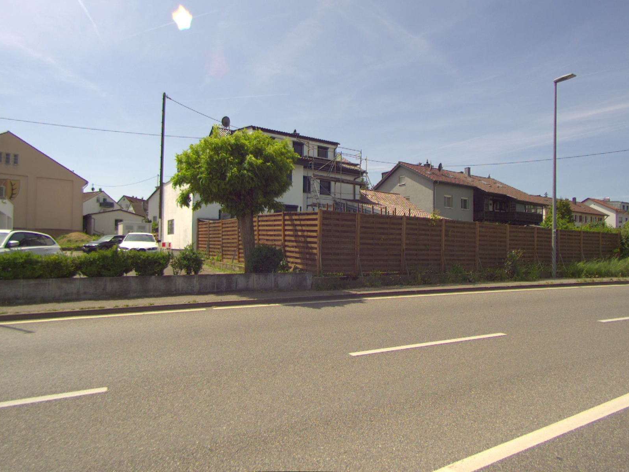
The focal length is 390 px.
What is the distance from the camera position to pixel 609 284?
14506mm

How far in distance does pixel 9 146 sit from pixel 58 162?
4967 millimetres

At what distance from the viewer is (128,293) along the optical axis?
340 inches

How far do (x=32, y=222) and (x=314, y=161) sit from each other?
1449 inches

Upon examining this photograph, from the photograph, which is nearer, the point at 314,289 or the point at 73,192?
the point at 314,289

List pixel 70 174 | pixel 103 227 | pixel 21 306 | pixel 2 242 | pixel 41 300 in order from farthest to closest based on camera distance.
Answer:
1. pixel 103 227
2. pixel 70 174
3. pixel 2 242
4. pixel 41 300
5. pixel 21 306

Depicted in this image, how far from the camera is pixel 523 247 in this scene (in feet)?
54.2

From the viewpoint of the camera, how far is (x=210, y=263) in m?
17.4

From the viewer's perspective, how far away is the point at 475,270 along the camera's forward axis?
1440 centimetres

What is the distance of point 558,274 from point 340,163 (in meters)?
16.9

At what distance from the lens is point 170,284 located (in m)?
9.12

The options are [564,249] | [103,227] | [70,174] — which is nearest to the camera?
[564,249]

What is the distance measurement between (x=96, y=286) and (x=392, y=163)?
39168 millimetres

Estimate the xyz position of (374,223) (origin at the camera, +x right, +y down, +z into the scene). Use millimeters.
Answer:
(1852, -371, 12199)

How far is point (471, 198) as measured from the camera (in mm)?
43844

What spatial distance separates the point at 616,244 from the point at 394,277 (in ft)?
51.4

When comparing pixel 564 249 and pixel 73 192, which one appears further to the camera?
pixel 73 192

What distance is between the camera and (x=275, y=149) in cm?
1032

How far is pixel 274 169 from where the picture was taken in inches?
403

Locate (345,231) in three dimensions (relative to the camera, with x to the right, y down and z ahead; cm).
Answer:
(93, -14, 1162)

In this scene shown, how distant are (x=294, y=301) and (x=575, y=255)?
52.7 feet

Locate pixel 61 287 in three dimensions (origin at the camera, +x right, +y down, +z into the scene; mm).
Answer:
(-5381, 1048, 7983)
